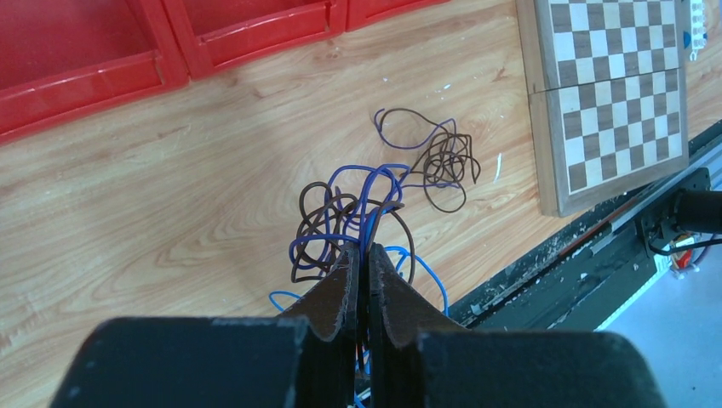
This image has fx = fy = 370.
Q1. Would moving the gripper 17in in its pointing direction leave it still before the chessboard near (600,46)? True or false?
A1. False.

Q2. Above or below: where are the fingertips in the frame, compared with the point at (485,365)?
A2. The fingertips appear above the point at (485,365) in the frame.

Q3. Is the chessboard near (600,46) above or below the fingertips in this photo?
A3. The chessboard near (600,46) appears above the fingertips in the photo.

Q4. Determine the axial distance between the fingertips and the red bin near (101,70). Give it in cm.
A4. Still 10.8cm.

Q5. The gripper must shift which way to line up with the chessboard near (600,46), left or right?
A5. right

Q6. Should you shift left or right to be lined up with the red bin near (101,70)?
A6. My answer: left.

